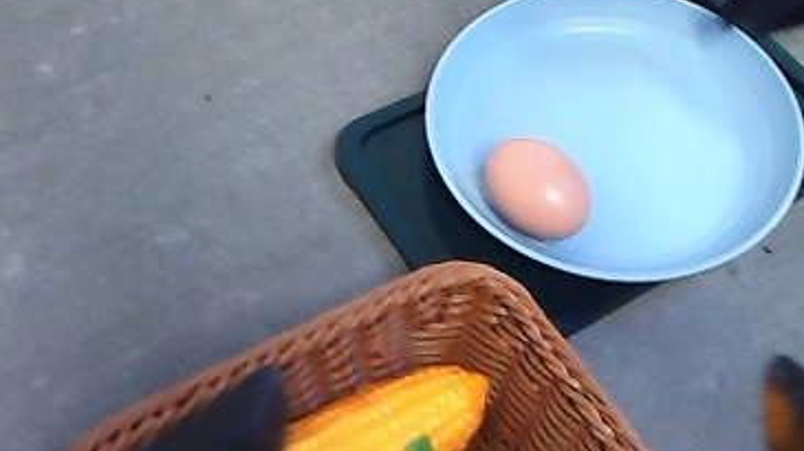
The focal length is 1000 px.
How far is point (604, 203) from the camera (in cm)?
53.6
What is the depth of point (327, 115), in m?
0.562
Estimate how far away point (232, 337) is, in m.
0.470
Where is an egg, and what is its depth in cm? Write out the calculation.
Pixel: (538, 190)
Edge pixels: (487, 189), (589, 189)
Size in pixels = 589 - 487 = 102 px
Physical size ≈ 5.1 cm
Distance from the camera = focal length * physical size / size in pixels = 1000 * 5.1 / 102 = 50.0 cm
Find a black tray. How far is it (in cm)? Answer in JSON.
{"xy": [382, 148], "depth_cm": 54.6}
